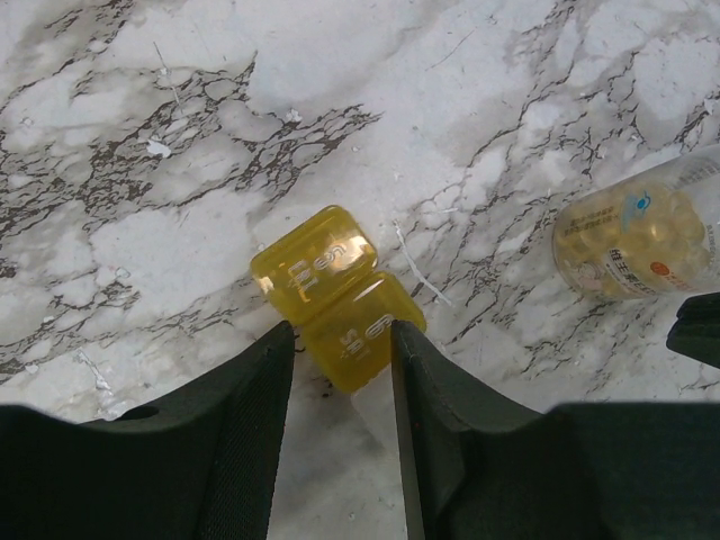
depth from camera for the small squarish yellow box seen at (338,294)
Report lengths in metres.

0.151m

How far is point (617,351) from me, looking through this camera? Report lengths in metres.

0.204m

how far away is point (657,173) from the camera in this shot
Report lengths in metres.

0.155m

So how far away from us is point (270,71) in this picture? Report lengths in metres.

0.185m

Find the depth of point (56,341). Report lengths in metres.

0.155m

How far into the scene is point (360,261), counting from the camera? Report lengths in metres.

0.152m

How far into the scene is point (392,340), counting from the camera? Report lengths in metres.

0.142m

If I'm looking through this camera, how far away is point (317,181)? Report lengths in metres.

0.183m

